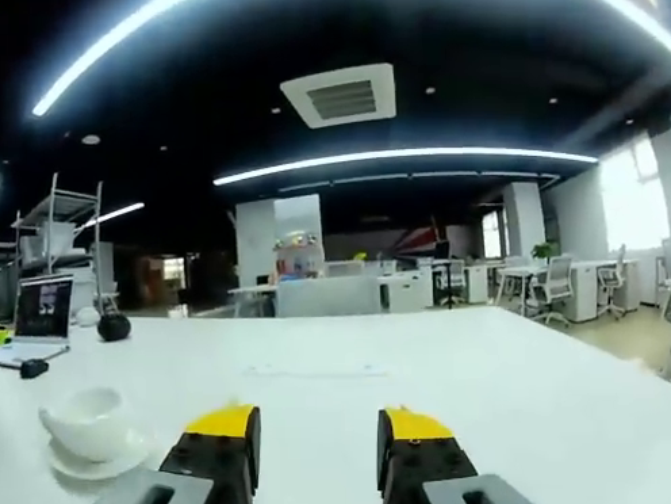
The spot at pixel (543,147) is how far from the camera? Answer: 3.36 m.
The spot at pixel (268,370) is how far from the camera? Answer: 0.52 m.
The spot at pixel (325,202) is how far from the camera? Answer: 5.35 m.
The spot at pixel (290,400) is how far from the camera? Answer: 0.38 m.
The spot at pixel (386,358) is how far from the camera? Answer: 0.55 m.
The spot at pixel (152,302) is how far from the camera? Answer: 4.60 m.
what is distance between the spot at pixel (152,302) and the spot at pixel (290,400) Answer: 5.49 m.
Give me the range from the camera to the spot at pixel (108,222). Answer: 4.42 m.
